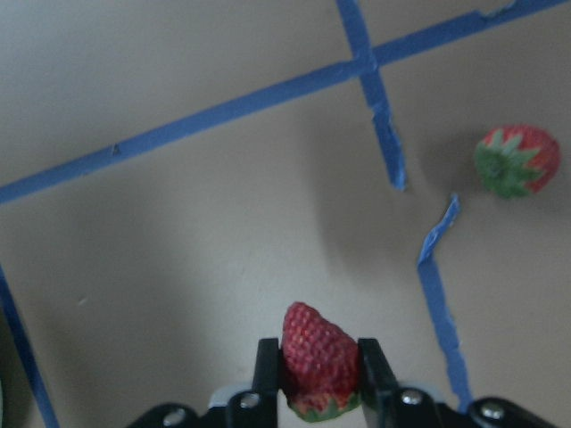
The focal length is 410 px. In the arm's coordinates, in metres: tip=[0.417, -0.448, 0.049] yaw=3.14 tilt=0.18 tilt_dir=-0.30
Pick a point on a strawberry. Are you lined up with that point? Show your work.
Strawberry: pixel (318, 358)
Where the gripper would land: (318, 364)
Offset right in the picture ≈ 0.003 m
Offset up in the picture ≈ 0.011 m
Picture right, in the arm's axes = (cos(yaw), sin(yaw)) = (cos(3.14), sin(3.14)) = (-1.000, 0.002)
Picture up, in the arm's axes = (-sin(yaw), cos(yaw)) = (-0.002, -1.000)
Move = offset right * picture right + offset up * picture up = 0.003 * (-1.000, 0.002) + 0.011 * (-0.002, -1.000) = (-0.003, -0.011) m
New position = tip + move = (0.417, -0.448) + (-0.003, -0.011) = (0.414, -0.459) m
Distance to move = sqrt((-0.003)^2 + (-0.011)^2) = 0.011 m
Lined up (within 0.02 m)? 0.011 < 0.02, so yes
